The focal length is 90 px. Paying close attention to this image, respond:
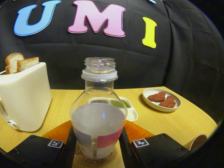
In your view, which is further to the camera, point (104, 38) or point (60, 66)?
point (104, 38)

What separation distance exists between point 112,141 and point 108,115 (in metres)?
0.046

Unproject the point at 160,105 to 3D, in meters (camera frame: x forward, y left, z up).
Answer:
(0.334, -0.199, -0.099)

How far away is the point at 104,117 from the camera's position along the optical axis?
0.255 feet

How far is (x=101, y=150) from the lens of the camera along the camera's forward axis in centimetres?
9.2

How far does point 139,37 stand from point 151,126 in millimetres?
633

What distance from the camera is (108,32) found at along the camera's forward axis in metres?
0.471

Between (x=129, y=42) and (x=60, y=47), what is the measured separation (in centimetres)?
43.0

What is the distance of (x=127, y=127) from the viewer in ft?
0.361

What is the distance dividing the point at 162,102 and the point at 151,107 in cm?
5.5

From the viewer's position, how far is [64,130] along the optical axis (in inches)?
3.62

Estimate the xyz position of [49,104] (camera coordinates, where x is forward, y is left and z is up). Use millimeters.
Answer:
(272, 219, -89)

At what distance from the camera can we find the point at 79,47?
438 mm

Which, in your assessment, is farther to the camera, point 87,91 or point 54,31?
point 54,31

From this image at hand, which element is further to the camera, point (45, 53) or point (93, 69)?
point (45, 53)

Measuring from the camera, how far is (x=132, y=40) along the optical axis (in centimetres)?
56.2

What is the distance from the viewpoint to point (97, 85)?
0.267 feet

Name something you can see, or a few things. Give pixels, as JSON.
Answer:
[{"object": "coaster", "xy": [96, 161]}]
